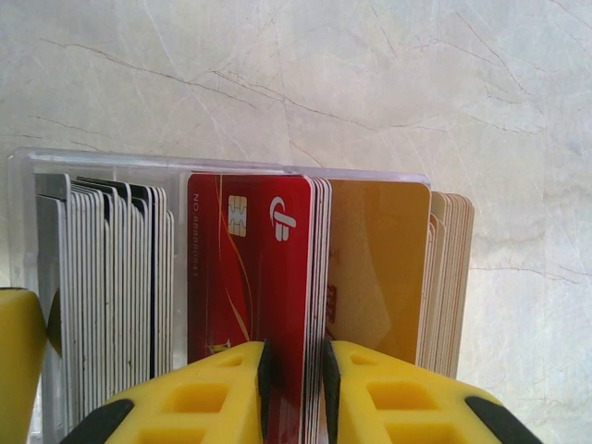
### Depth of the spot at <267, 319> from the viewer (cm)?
about 8.9 centimeters

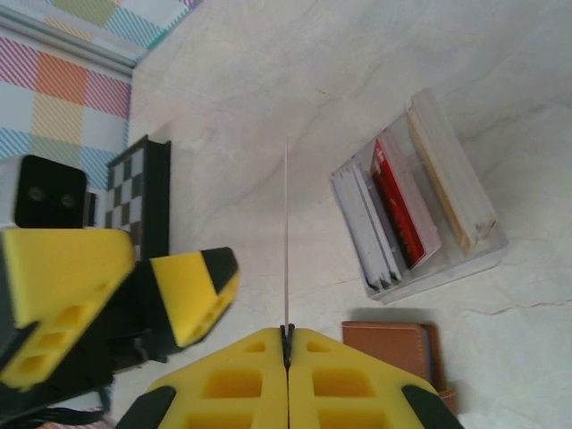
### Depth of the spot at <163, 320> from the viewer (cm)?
about 21.0 centimeters

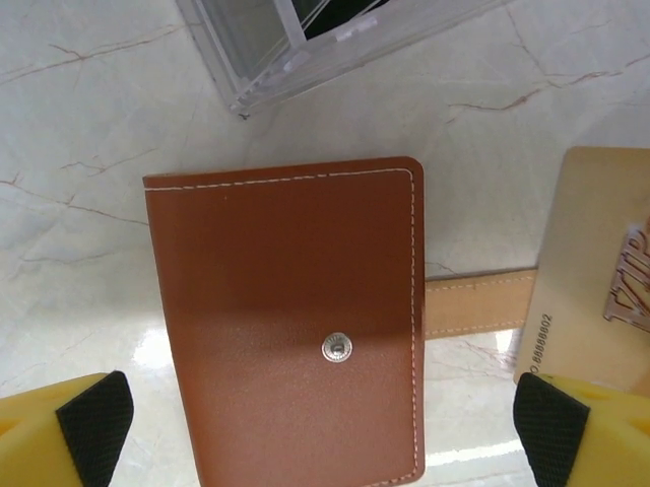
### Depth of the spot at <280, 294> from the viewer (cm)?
about 11.0 centimeters

